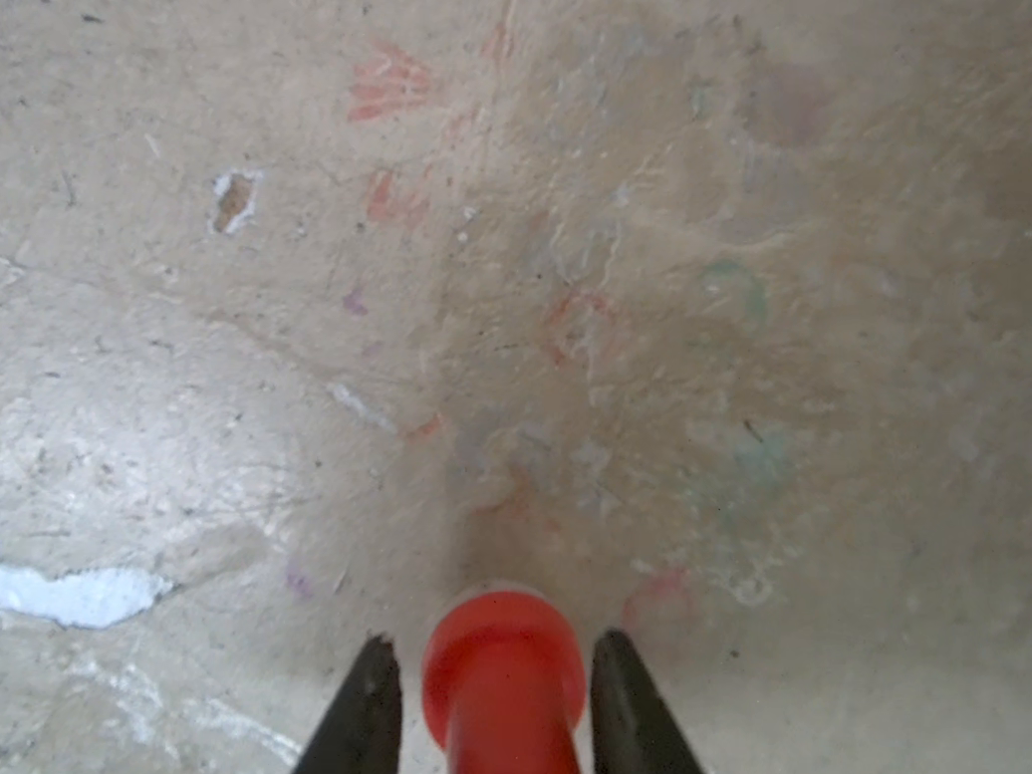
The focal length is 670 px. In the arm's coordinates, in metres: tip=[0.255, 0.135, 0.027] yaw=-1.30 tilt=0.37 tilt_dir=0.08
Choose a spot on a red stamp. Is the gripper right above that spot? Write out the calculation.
Red stamp: at (501, 688)
Where the gripper would land: (496, 673)
Gap right in the image ≈ 0.001 m
Gap up in the image ≈ -0.001 m
Image right, in the arm's axes = (cos(yaw), sin(yaw)) = (cos(-1.30), sin(-1.30)) = (0.267, -0.964)
Image up, in the arm's axes = (-sin(yaw), cos(yaw)) = (0.964, 0.267)
Move = gap right × image right + gap up × image up = 0.001 × (0.267, -0.964) + (-0.001) × (0.964, 0.267) = (-0.001, -0.001) m
New position = tip + move = (0.255, 0.135) + (-0.001, -0.001) = (0.254, 0.134) m
Length of the move = √((-0.001)² + (-0.001)²) = 0.001 m
Lined up (within 0.02 m)? 0.001 < 0.02, so yes
